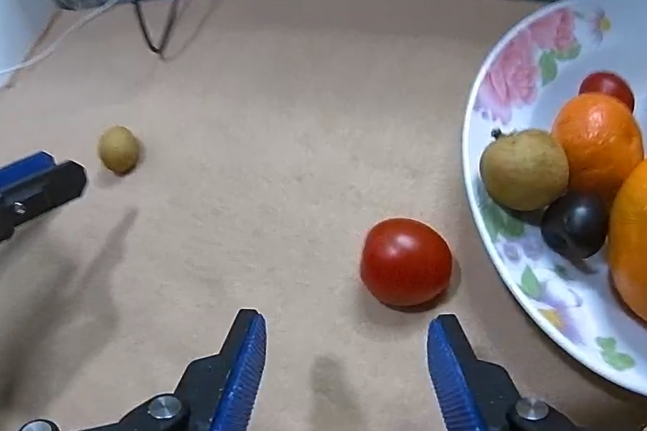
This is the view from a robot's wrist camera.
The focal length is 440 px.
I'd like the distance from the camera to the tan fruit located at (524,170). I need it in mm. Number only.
128
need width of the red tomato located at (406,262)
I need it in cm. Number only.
3.3
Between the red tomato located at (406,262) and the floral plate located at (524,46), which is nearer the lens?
red tomato
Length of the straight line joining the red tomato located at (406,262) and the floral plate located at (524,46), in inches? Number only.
4.2
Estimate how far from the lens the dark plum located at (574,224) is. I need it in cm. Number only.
12.6
